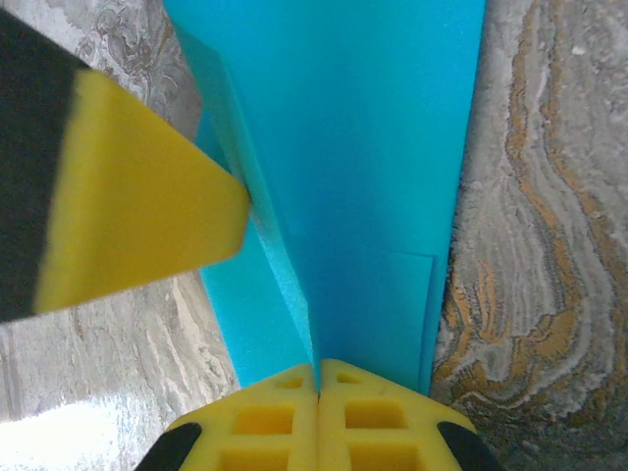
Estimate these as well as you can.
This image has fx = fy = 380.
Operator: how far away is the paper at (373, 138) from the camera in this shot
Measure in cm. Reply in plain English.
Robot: The estimated depth of the paper at (373, 138) from the camera is 9.3 centimeters.
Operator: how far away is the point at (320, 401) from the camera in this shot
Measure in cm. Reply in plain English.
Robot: The estimated depth of the point at (320, 401) from the camera is 7.1 centimeters.
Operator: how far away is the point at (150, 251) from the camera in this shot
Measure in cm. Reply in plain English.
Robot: The estimated depth of the point at (150, 251) from the camera is 6.4 centimeters.
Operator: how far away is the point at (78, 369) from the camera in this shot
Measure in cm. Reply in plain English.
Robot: The estimated depth of the point at (78, 369) from the camera is 18.3 centimeters.
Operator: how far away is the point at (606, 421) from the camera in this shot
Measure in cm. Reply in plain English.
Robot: The estimated depth of the point at (606, 421) from the camera is 6.4 centimeters.
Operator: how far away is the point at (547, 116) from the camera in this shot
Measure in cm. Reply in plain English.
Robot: The estimated depth of the point at (547, 116) from the camera is 7.3 centimeters.
